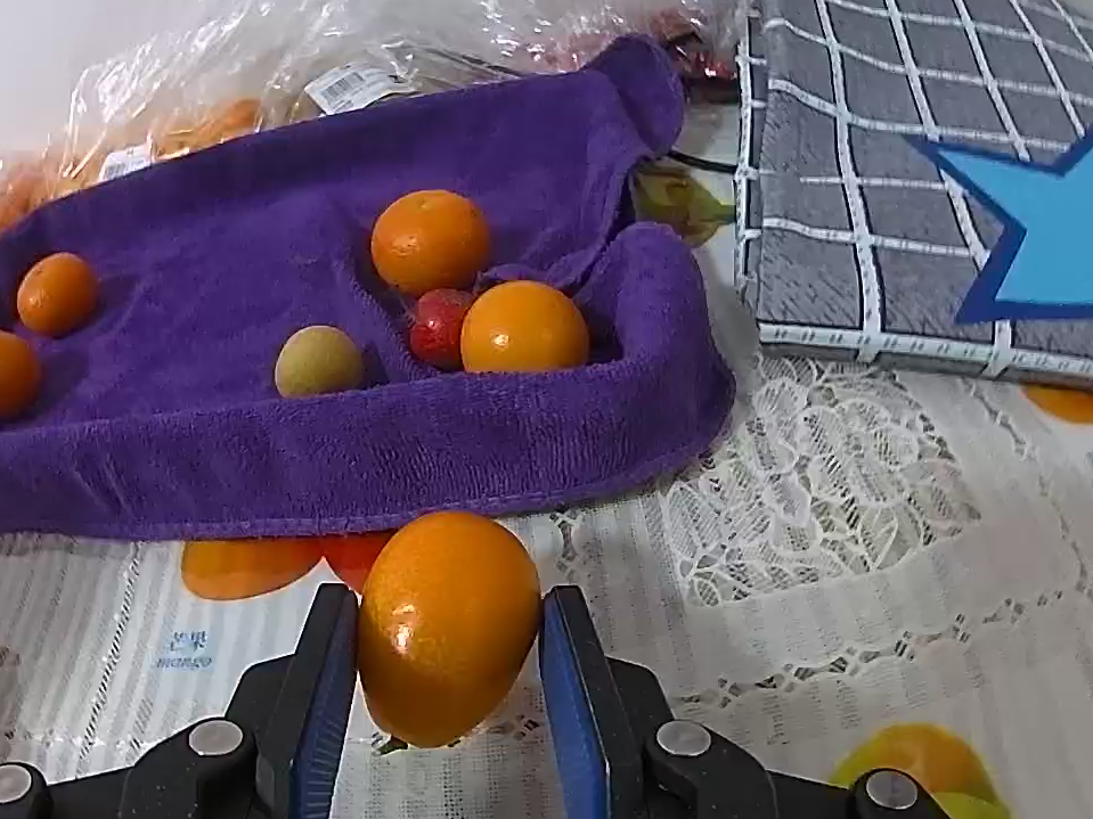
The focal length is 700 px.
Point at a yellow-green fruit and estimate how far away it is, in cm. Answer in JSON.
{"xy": [318, 358], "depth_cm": 19.7}
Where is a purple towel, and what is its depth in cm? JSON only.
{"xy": [160, 425], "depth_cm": 16.8}
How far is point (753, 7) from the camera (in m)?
0.257
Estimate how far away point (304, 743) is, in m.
0.078
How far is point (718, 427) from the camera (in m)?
0.167
